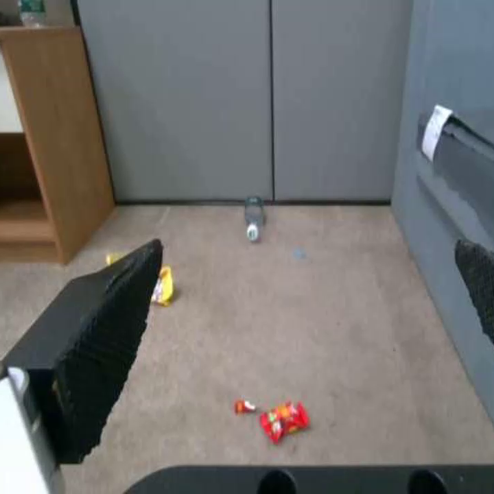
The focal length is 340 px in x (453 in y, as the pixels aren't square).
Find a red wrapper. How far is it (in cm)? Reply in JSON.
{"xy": [288, 417], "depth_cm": 56.3}
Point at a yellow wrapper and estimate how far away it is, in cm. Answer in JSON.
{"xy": [162, 300], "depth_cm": 79.4}
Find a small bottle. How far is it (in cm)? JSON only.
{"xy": [254, 210], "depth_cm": 112.6}
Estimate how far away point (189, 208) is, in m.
1.189
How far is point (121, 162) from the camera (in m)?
1.177
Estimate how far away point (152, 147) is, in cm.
115.8
